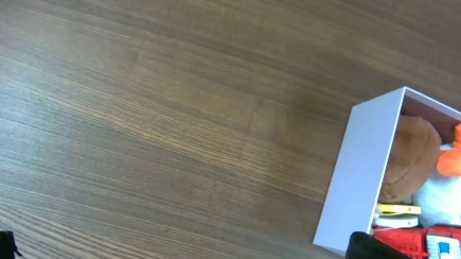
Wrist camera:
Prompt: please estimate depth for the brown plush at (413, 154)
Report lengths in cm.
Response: 36.4 cm or so.

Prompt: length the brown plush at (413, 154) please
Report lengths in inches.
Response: Maybe 3.6 in.

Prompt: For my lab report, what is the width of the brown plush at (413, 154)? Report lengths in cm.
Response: 4.9 cm wide.

